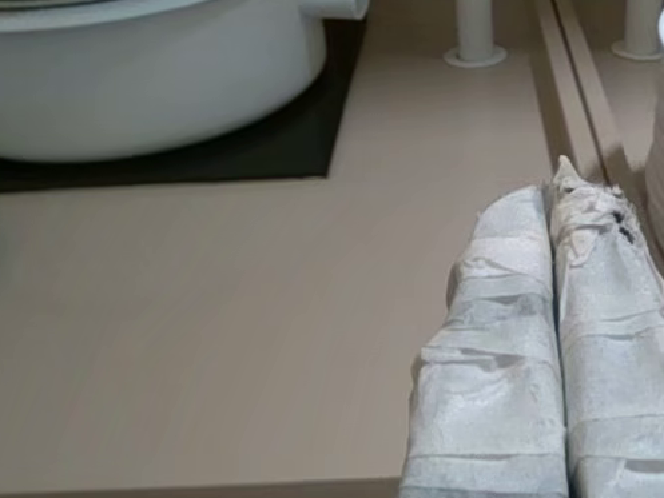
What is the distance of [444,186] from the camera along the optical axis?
1.688ft

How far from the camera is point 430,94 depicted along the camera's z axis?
620 mm

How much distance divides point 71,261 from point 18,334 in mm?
61

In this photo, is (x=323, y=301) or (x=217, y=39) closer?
(x=323, y=301)

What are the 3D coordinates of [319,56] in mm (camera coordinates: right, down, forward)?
(-6, -145, 660)

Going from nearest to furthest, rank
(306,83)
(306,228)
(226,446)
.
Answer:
(226,446) < (306,228) < (306,83)

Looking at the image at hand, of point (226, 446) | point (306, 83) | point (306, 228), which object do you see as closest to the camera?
point (226, 446)

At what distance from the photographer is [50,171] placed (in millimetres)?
595

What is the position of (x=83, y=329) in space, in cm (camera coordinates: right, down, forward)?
(-11.9, 3.9, 44.9)

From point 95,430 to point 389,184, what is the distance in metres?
0.224

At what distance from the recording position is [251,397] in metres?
0.390

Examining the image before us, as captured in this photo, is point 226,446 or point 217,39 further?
point 217,39

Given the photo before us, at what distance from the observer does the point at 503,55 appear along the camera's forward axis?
2.168 feet

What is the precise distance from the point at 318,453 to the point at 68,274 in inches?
7.86

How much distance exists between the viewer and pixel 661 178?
38.4cm

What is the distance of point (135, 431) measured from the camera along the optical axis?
15.05 inches

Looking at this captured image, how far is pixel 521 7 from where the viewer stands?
74.0cm

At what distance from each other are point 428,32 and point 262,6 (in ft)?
0.554

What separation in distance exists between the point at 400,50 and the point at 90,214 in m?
0.284

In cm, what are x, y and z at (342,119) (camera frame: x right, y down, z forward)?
(1.0, -9.0, 60.3)

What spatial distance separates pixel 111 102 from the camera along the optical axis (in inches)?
22.98

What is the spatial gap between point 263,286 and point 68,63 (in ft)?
0.731

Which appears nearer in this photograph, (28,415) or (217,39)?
(28,415)
